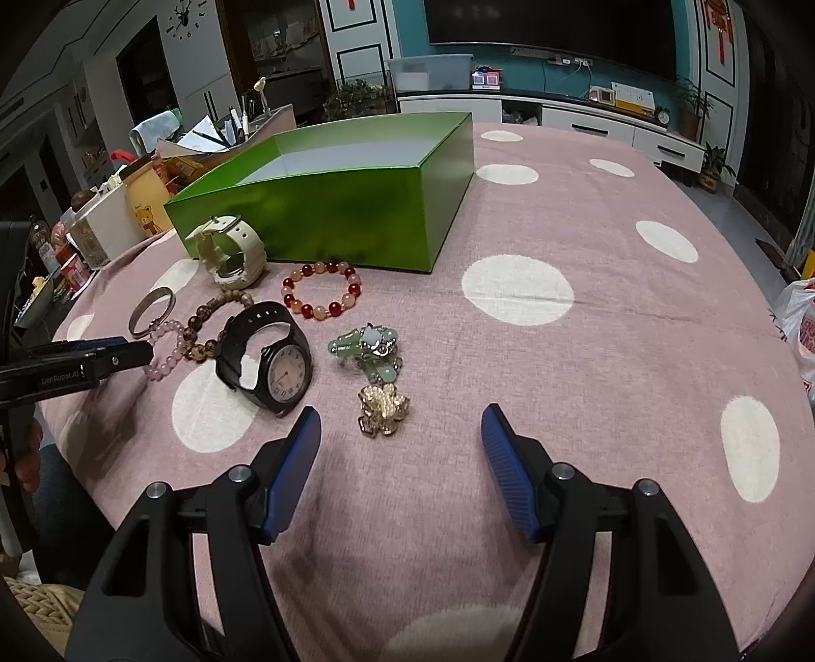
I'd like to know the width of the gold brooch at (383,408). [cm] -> Approx. 2.1 centimeters.
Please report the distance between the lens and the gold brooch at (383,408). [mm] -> Approx. 130 millimeters.
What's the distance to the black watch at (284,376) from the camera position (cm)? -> Approx. 14.3 centimeters.
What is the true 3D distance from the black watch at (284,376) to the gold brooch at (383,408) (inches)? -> Approx. 2.0 inches.
